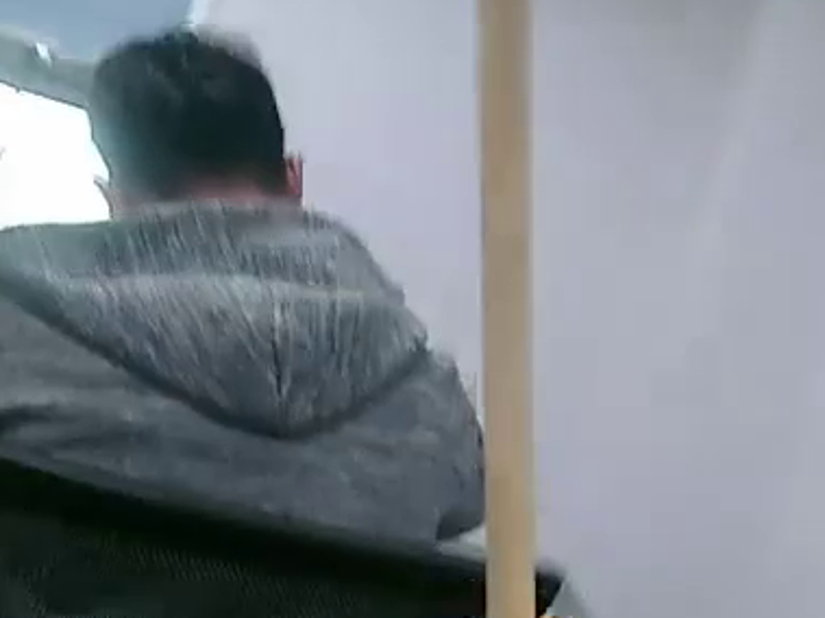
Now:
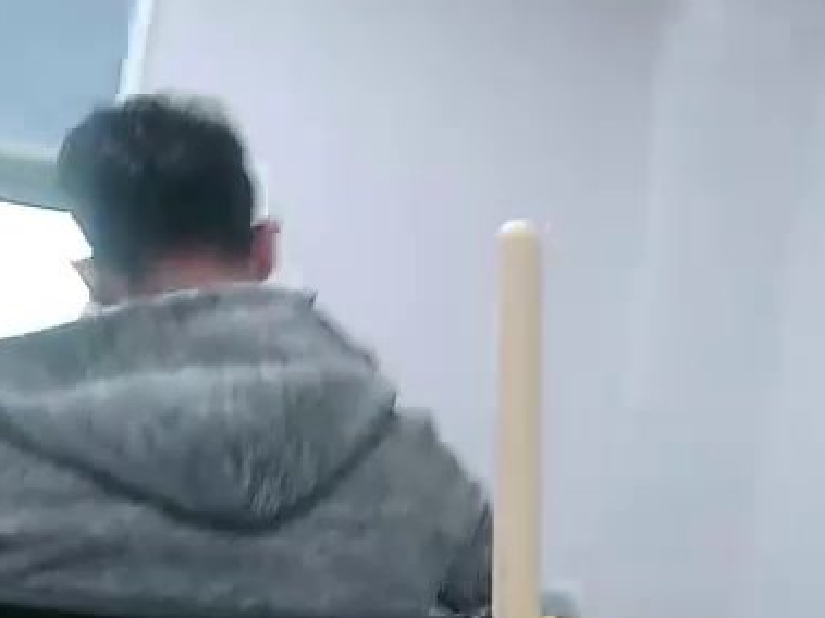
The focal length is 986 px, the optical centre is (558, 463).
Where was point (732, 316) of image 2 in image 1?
[780, 299]
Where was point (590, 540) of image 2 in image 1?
[601, 503]
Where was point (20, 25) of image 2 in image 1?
out of view
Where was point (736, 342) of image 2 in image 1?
[780, 326]
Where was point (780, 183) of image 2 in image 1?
out of view
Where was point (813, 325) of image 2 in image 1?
out of view
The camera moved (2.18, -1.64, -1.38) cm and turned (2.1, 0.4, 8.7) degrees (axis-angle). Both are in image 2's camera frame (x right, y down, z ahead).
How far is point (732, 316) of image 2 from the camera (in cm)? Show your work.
Same point in image 1: (780, 299)
Lens distortion: small
With the camera's turn undone = (780, 299) rotated by (-2.1, -0.4, -8.7) degrees = (747, 305)
Disparity in x = 747 - 732 = 15 px
Pixels from centre = 747 - 558 = 189 px
Depth = (focal length * move right - pixels from centre * move ahead) / disparity = (986 * 2.18 - 189 * (-1.38)) / 15 = (2149.48 - (-260.82)) / 15 = 2410.3 / 15 = 160.7 cm
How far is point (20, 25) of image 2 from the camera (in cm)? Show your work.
Same point in image 1: out of view, so can't triangulate
Depth ~ 197.1 cm
